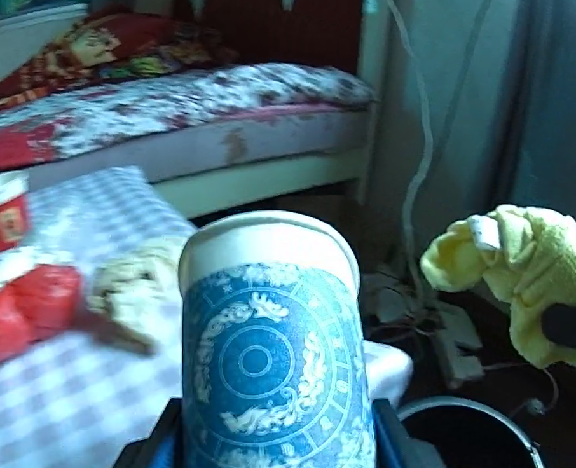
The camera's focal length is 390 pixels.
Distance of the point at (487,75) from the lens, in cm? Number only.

78.5

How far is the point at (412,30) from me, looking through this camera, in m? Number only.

0.906

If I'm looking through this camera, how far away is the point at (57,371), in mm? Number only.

215

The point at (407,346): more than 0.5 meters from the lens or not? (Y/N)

Y

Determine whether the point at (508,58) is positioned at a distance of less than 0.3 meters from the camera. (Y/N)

N

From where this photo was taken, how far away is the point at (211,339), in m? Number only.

0.094

